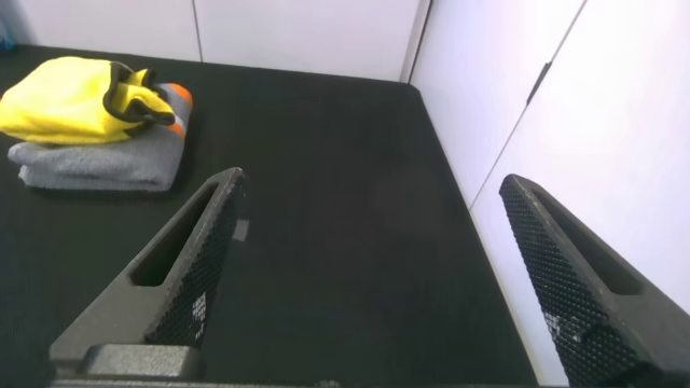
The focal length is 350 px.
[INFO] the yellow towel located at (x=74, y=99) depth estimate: 41.8 cm
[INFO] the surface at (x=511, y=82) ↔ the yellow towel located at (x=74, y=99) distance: 53.4 cm
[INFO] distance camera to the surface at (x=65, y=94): 42.1 cm
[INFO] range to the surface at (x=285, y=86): 73.8 cm
